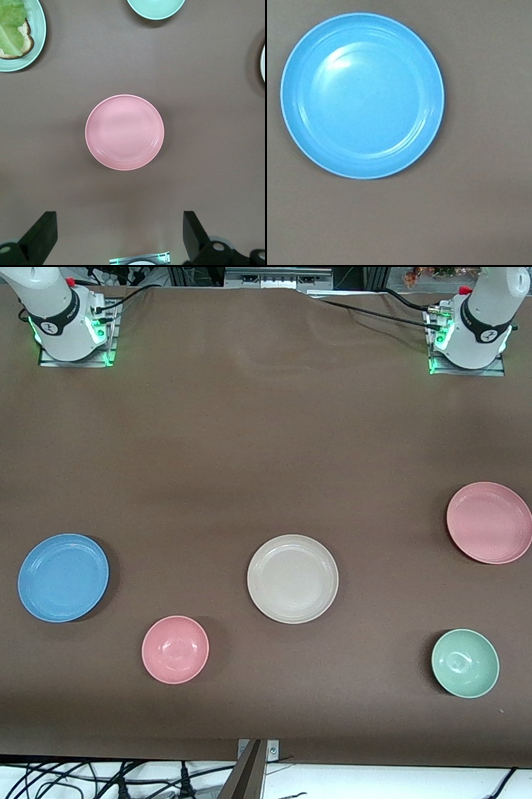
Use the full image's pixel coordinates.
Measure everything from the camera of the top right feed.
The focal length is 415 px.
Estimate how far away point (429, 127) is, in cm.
52.2
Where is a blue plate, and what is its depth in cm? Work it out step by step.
Position in the image: (362, 95)
Edges: (362, 13), (362, 179)
Size in pixels = 179 - 13 = 166 px
Real size: about 20.1 cm
Depth = focal length * real size / size in pixels = 415 * 20.1 / 166 = 50.2 cm
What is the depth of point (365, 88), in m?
0.519
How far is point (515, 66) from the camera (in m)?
0.522
